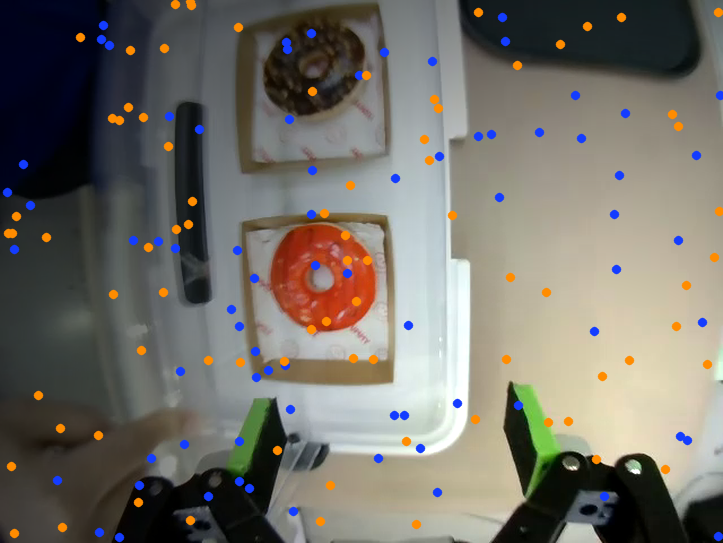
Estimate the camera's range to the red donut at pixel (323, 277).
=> About 0.338 m
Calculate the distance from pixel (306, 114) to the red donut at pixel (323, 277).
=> About 0.138 m
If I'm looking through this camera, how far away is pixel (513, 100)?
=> About 0.319 m
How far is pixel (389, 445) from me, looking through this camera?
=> About 0.360 m
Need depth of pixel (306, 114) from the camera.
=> About 0.322 m
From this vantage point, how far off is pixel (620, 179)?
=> About 0.312 m
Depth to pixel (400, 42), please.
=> About 0.323 m
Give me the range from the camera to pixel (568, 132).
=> About 0.314 m
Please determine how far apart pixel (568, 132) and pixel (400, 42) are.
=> About 0.169 m
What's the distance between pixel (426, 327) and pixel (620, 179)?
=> About 0.226 m
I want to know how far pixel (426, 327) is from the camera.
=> About 0.356 m
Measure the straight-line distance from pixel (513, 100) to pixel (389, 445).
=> About 0.331 m
